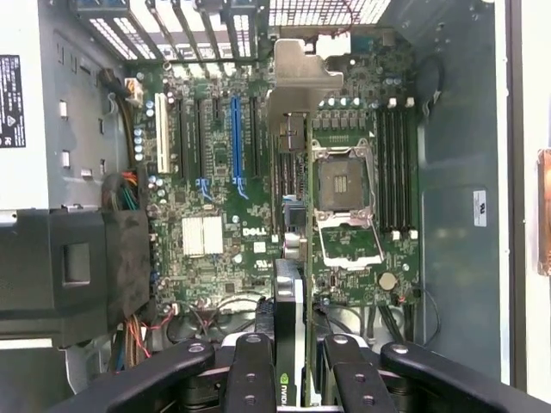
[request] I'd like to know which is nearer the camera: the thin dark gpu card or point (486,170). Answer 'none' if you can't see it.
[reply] the thin dark gpu card
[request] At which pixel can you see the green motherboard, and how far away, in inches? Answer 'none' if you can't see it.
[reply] (216,288), 15.2 inches
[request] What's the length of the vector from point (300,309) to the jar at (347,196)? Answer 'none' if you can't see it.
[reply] none
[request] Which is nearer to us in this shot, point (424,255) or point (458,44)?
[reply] point (458,44)
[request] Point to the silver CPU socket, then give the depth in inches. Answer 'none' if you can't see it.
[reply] (343,185), 15.2 inches
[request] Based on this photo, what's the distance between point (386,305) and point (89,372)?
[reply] 12.2 inches
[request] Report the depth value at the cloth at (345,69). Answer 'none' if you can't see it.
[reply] none
